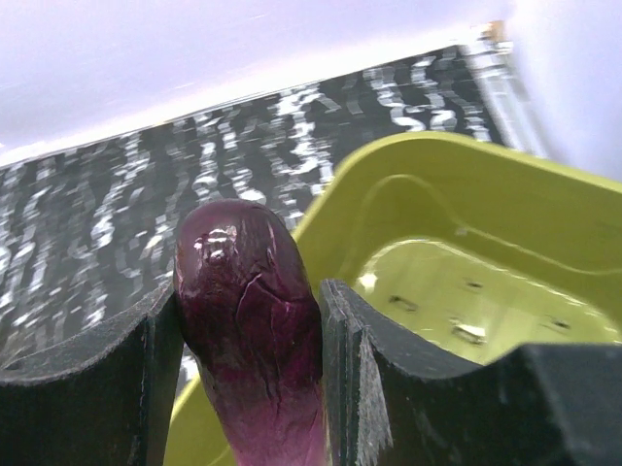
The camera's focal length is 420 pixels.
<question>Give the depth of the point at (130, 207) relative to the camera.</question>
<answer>Its depth is about 57.5 centimetres.</answer>
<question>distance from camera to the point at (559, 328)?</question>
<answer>Depth: 38.1 centimetres.</answer>
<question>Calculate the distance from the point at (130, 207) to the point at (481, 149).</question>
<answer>About 45.9 centimetres, straight-line.</answer>
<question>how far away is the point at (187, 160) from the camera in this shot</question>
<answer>Maybe 59.5 centimetres.</answer>
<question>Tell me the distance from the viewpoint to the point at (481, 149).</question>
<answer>31.3 centimetres.</answer>
